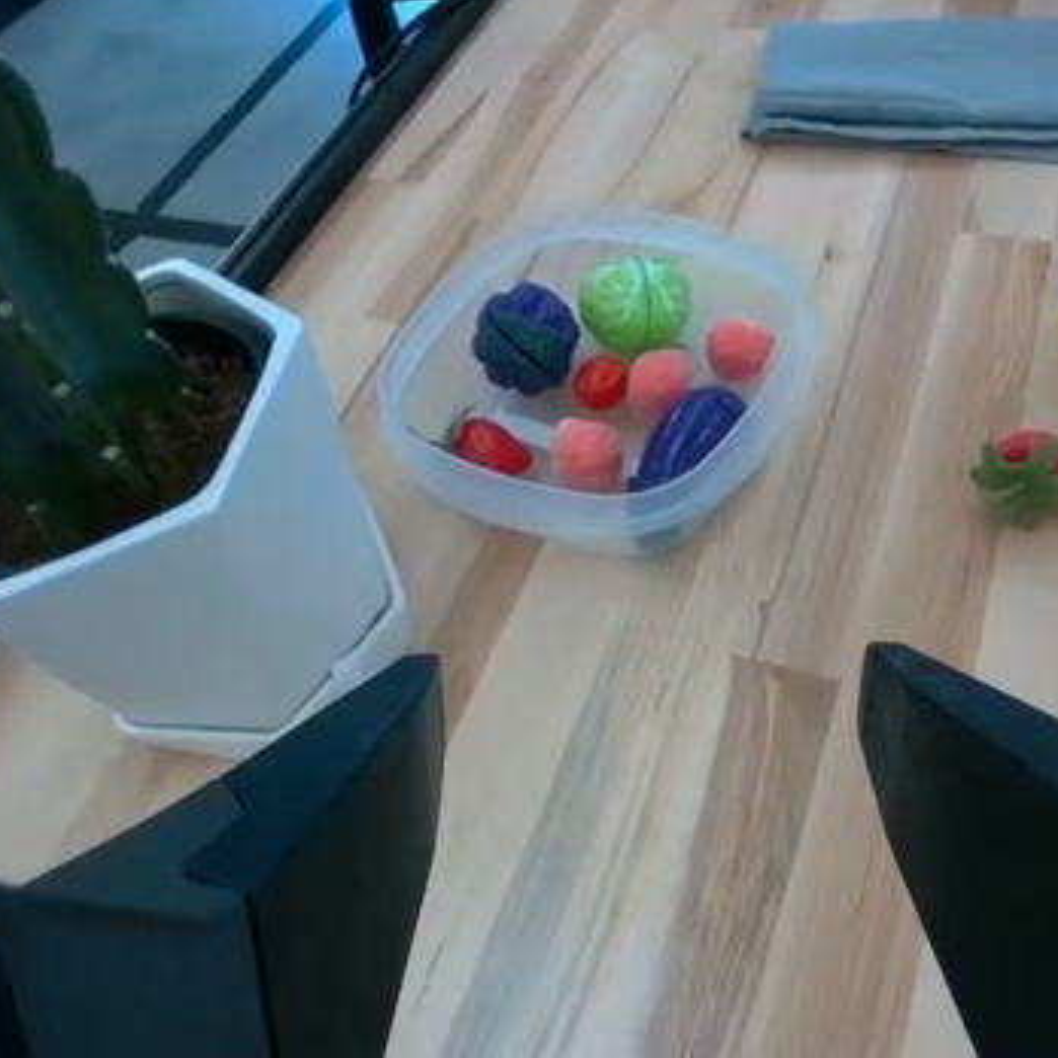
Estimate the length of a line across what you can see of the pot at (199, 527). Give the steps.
Actual size ≈ 12.4 cm
Edges: (0, 644), (337, 420)
Size in pixels = √((337 - 0)² + (644 - 420)²) = 405 px
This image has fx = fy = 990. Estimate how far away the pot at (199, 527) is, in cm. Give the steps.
Distance = focal length · actual size / size in pixels = 990 · 12.4 / 405 = 30.3 cm
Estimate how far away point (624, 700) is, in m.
0.372
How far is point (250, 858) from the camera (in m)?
0.062
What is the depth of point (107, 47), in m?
2.802
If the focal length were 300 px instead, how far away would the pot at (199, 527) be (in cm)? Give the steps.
Distance = focal length · actual size / size in pixels = 300 · 12.4 / 405 = 9.2 cm
